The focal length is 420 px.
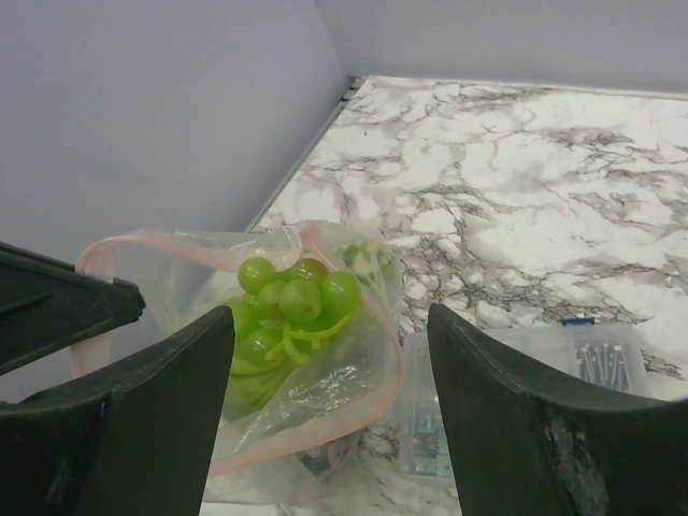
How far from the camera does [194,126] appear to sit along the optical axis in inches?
23.42

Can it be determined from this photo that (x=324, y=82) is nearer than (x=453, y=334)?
No

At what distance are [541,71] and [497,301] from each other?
347 millimetres

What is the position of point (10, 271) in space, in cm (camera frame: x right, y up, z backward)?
(-13.8, -0.5, -17.1)

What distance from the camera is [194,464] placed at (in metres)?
0.110

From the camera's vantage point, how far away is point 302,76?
720mm

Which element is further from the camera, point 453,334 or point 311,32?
point 311,32

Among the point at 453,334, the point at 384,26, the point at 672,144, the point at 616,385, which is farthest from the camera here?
the point at 384,26

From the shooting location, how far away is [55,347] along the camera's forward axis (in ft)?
0.582

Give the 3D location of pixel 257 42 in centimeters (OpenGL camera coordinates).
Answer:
(-13.5, 33.0, -63.4)

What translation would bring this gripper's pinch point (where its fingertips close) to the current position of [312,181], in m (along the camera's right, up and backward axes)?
(-0.049, 0.144, -0.517)

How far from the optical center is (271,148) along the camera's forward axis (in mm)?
711

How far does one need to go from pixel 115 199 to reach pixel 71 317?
1.368 feet

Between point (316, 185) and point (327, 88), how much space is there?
0.756ft

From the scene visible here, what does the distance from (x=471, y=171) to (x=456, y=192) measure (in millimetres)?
39

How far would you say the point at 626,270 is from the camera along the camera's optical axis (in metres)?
0.417

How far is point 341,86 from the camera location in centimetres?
79.8

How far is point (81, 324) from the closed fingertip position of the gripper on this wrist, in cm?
11.5

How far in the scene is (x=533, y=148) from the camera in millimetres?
536

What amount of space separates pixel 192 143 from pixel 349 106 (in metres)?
0.277

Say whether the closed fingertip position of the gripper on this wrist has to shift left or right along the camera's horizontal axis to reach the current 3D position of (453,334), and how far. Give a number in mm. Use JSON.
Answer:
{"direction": "right", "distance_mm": 35}

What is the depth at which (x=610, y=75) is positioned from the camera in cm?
53.0

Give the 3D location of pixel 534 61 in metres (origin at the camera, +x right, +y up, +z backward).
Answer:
(0.257, 0.272, -0.572)

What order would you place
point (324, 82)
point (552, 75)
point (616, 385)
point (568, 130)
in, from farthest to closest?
point (324, 82) > point (552, 75) > point (568, 130) > point (616, 385)

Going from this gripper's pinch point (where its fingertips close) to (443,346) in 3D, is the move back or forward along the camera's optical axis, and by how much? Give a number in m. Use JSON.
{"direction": "back", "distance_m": 0.023}

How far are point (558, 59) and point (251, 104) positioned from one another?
44.3 cm
